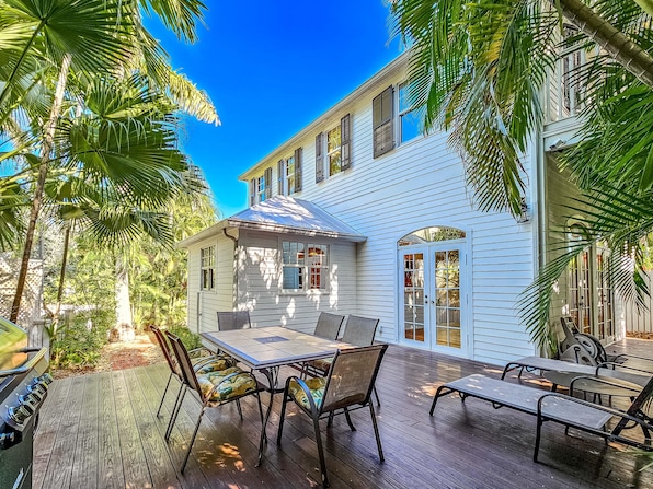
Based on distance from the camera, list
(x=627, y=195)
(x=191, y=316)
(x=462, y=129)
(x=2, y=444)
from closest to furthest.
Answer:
1. (x=2, y=444)
2. (x=627, y=195)
3. (x=462, y=129)
4. (x=191, y=316)

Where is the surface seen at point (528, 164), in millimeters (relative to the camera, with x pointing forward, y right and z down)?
(5421, 3350, -1319)

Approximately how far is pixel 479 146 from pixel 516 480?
102 inches

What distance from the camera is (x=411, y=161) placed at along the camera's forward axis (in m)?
7.00

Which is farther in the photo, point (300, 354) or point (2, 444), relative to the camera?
point (300, 354)

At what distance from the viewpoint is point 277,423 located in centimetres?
328

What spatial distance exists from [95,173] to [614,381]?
6.12 m

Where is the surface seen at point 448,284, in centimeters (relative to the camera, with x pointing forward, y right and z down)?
(635, 241, 81)

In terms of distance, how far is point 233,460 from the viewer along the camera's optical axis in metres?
2.61

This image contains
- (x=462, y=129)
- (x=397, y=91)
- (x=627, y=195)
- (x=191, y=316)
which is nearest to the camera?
(x=627, y=195)

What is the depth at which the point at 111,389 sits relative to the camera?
427 centimetres

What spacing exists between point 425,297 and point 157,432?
17.2ft

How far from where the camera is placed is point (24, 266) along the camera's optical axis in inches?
134

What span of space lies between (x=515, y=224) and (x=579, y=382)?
2.63m

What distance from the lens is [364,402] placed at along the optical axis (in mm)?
2808

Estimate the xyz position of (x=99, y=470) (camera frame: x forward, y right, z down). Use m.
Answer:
(2.45, -1.82, 1.82)

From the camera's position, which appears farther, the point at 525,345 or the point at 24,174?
the point at 525,345

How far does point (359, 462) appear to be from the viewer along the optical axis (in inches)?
102

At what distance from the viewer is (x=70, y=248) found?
30.6 feet

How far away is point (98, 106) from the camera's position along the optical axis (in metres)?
3.34

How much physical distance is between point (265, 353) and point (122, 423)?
1.79 meters

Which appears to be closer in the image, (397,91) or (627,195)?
(627,195)

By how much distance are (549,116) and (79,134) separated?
22.7 ft
